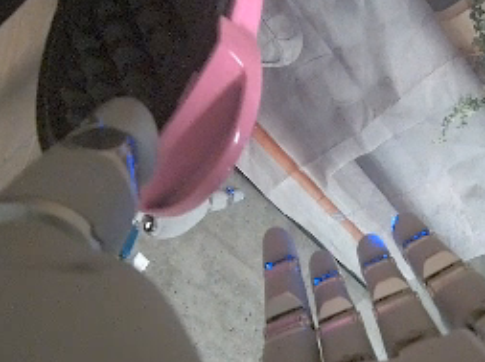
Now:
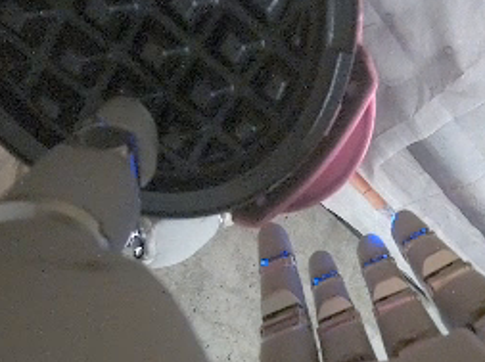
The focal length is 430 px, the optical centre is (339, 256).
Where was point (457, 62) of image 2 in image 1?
[394, 89]
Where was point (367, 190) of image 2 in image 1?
[320, 197]
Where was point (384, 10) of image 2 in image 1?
[334, 45]
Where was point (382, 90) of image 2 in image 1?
[333, 111]
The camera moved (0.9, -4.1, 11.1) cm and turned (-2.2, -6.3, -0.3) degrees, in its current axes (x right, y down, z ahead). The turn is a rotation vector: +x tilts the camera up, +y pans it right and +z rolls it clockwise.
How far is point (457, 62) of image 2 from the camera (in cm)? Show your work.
Match in image 1: (394, 89)
Lens distortion: small, but non-square pixels can throw off triangulation
Estimated depth ≈ 64.9 cm
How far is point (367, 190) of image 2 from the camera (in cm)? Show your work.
Match in image 1: (320, 197)
Lens distortion: small, but non-square pixels can throw off triangulation
Estimated depth ≈ 92.6 cm
